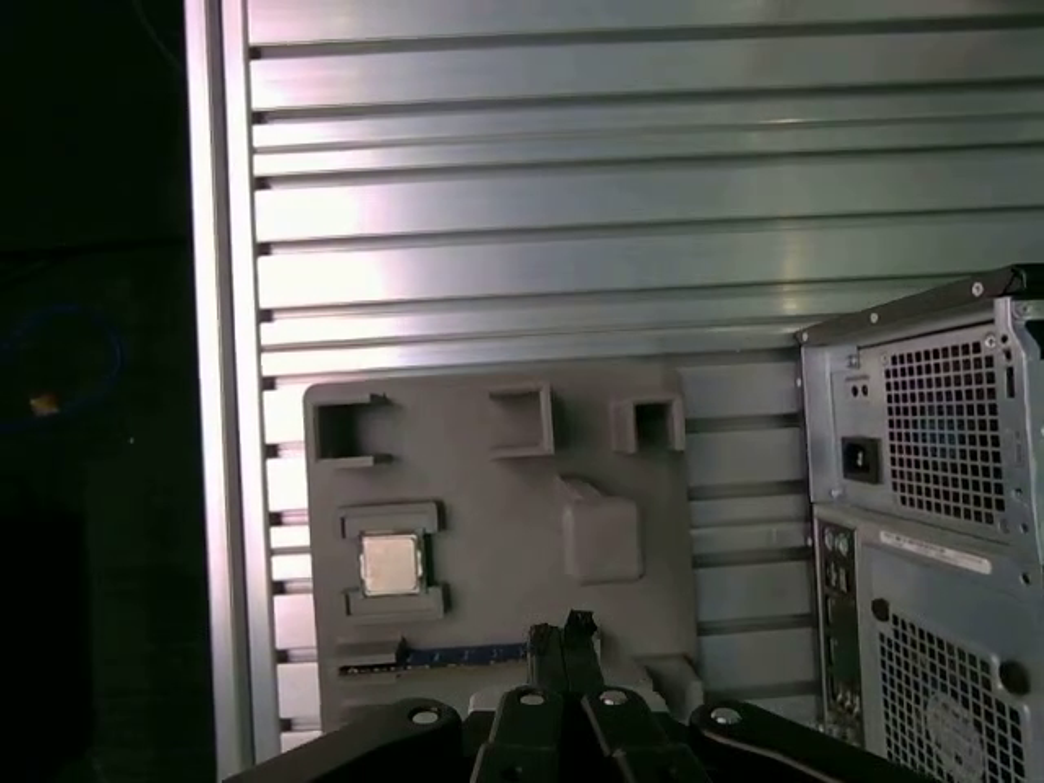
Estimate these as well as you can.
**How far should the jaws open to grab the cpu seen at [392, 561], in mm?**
~34 mm

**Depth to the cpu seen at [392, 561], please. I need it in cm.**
~36.0 cm

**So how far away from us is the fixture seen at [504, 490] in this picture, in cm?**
~37.5 cm

